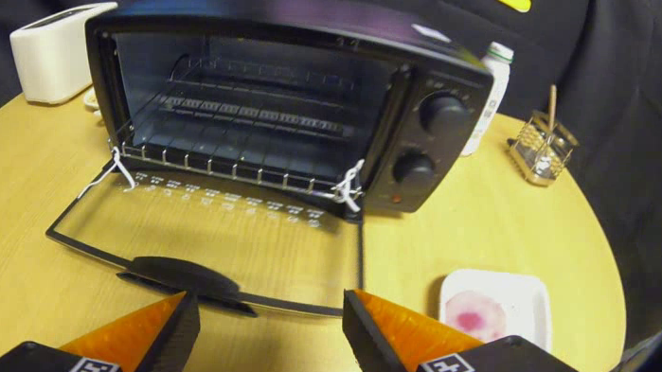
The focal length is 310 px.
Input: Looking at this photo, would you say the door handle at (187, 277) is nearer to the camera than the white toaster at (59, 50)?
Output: Yes
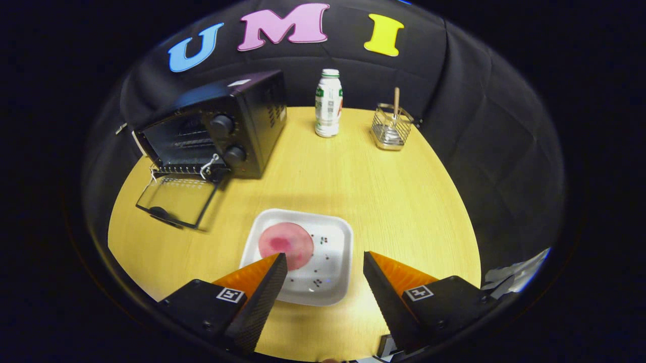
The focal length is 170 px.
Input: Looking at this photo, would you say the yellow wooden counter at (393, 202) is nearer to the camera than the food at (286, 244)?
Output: No
